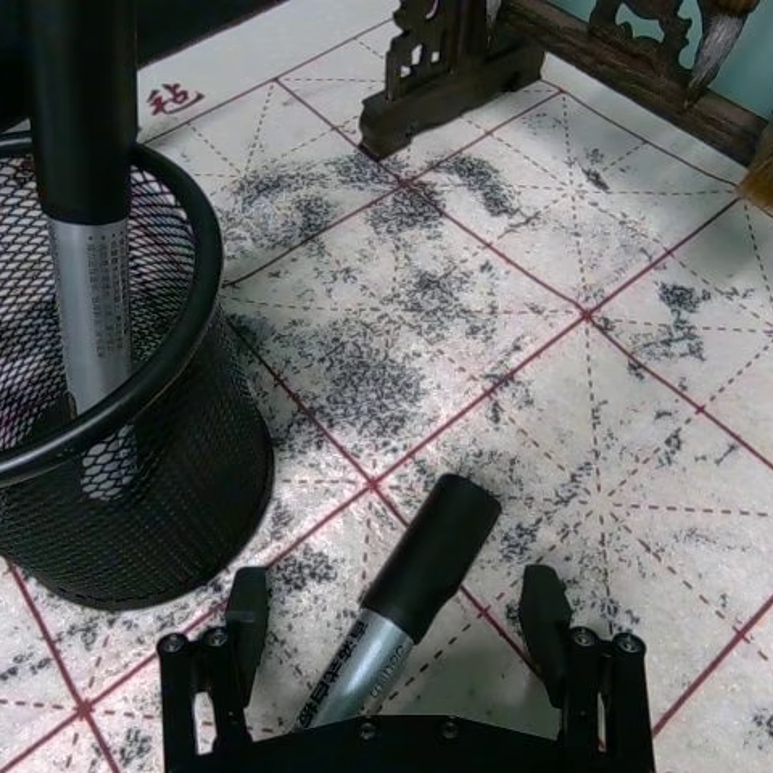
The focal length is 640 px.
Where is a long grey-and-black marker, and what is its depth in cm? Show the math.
Location: (430, 559)
Endpoints: (366, 593), (426, 631)
Span in pixels = sqrt((426 - 366)^2 + (631 - 593)^2) = 71 px
True span ≈ 1.8 cm
Depth = focal length * true span / span in pixels = 640 * 1.8 / 71 = 16.2 cm
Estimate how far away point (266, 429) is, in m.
0.206
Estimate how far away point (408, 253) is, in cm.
24.8
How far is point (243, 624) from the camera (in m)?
0.141
